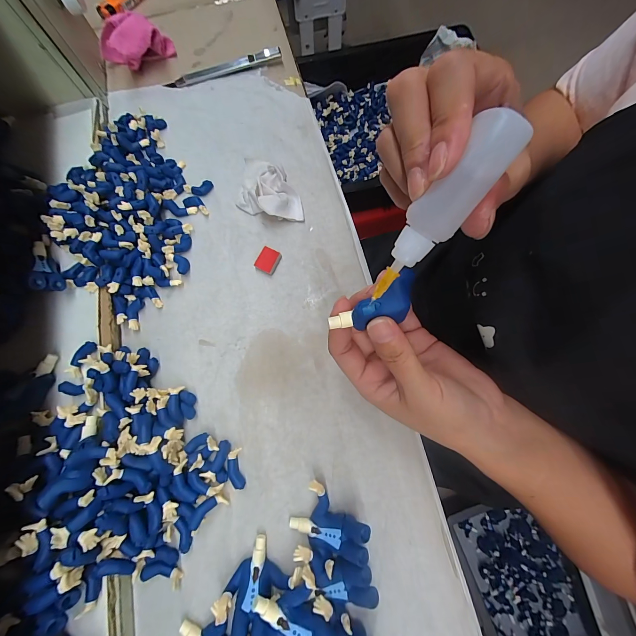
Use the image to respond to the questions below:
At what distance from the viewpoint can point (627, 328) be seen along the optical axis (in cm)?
16.4

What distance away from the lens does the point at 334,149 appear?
57.7cm

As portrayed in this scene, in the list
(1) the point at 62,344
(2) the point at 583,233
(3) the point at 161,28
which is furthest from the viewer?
(3) the point at 161,28

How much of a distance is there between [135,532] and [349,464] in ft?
0.505

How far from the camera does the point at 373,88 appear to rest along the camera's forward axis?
600 mm

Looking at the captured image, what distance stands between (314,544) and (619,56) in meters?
0.409

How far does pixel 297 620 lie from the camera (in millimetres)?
182

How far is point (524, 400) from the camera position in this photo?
217mm

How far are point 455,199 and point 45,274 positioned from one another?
30.4 centimetres

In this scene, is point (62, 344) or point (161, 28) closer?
point (62, 344)

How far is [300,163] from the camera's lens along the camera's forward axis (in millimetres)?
302

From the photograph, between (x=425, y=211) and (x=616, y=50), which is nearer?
(x=425, y=211)

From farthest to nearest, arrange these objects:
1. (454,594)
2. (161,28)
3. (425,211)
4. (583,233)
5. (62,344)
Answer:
(161,28), (62,344), (454,594), (583,233), (425,211)

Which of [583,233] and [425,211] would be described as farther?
[583,233]

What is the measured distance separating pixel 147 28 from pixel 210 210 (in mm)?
215

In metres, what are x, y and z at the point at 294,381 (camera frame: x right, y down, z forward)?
(-0.020, 0.053, 0.246)

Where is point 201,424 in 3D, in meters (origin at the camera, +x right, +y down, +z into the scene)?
(-0.095, 0.087, 0.241)

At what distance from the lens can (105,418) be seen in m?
0.220

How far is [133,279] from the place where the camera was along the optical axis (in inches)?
10.19

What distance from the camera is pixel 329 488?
223mm

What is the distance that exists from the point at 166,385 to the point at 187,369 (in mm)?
21

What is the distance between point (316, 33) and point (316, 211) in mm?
1443

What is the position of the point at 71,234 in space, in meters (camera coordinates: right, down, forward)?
(-0.214, -0.073, 0.256)
